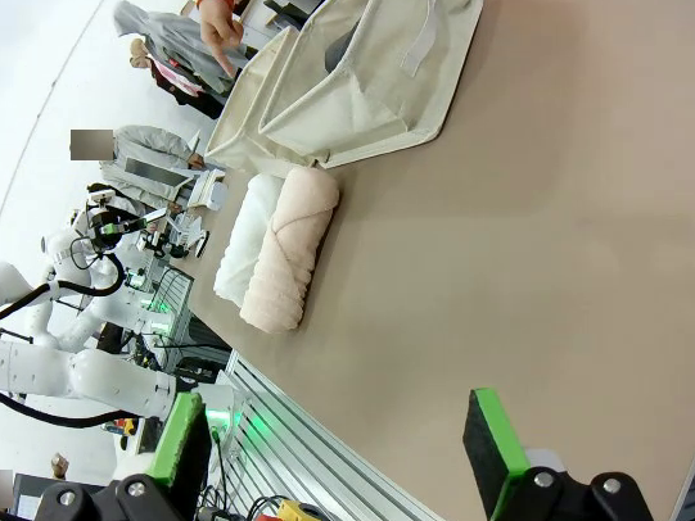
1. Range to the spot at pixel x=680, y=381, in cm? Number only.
20.0
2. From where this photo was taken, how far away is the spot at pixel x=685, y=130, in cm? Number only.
23.9
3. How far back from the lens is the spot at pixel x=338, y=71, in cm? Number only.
42.1
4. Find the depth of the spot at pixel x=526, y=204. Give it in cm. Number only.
34.3
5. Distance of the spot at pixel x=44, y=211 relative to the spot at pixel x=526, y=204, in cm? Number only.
532.4
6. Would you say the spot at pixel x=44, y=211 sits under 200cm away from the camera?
No
